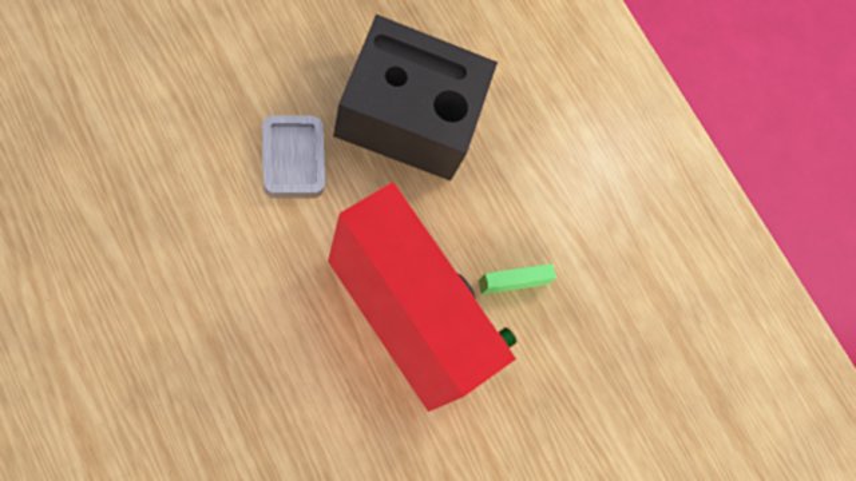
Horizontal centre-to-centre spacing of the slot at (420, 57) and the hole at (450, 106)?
Roughly 5.4 centimeters.
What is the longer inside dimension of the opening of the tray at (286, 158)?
Roughly 6.1 centimeters.
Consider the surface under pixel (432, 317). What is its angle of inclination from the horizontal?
Roughly 0 deg.
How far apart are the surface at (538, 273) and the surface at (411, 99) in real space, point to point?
Roughly 19.4 centimeters.
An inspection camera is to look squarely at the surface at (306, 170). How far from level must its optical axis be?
Roughly 90 deg.
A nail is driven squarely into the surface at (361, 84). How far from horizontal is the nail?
Roughly 90 deg.
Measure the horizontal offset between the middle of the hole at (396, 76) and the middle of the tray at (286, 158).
Roughly 10.4 centimeters.
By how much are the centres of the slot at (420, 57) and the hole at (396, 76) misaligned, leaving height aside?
Roughly 3.1 centimeters.
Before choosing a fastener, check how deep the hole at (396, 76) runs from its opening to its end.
Roughly 3.0 centimeters.
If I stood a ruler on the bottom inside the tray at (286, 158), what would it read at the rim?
Roughly 0.8 centimeters.
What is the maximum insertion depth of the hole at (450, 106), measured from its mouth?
Roughly 4.4 centimeters.
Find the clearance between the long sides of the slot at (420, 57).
Roughly 1.6 centimeters.
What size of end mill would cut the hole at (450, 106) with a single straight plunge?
Roughly 3.2 centimeters.
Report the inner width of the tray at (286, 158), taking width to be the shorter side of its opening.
Roughly 4.0 centimeters.
